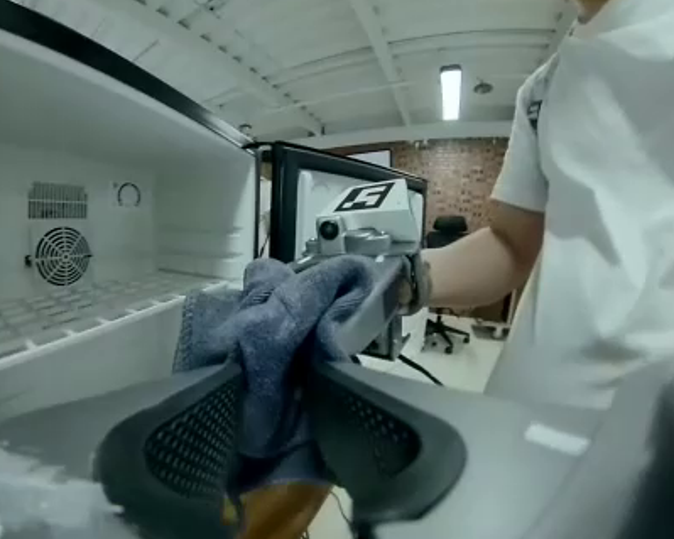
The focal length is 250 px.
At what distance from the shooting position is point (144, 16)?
3.440 feet

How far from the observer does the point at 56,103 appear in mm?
90

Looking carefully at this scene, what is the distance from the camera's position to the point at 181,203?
36.2 centimetres

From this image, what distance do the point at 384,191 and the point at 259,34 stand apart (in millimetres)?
2674

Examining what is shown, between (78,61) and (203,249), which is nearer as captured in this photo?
(78,61)

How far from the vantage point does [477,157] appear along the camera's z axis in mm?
3194

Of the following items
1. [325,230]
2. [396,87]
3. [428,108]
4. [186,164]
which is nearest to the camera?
[325,230]

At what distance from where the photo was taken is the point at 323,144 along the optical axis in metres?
4.045

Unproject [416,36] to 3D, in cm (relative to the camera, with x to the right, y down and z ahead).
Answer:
(86.0, -205.4, 180.7)

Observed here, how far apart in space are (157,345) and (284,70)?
10.520ft

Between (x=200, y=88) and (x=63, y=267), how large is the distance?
3.513 meters

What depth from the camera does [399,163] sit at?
363.1cm

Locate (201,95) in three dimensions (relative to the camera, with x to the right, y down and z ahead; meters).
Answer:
(-1.731, -2.372, 2.623)

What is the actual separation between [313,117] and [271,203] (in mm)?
3982

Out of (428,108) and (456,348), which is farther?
(428,108)

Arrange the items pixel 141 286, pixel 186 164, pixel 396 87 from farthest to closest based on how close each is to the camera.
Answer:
pixel 396 87 → pixel 186 164 → pixel 141 286

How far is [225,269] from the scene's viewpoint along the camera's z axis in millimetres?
374

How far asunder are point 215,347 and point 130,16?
260.6cm

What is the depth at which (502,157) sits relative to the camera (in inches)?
120.44

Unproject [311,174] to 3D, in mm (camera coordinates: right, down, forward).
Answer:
(-37, -152, 391)

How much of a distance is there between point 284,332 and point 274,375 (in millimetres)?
19

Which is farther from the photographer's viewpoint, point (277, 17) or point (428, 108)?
point (428, 108)

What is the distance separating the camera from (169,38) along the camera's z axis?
1338mm
